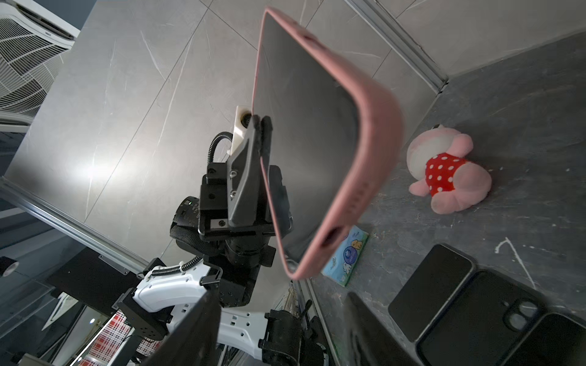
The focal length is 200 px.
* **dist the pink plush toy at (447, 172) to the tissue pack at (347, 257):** 270 millimetres
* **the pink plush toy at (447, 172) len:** 160 millimetres
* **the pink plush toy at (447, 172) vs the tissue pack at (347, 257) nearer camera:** the pink plush toy
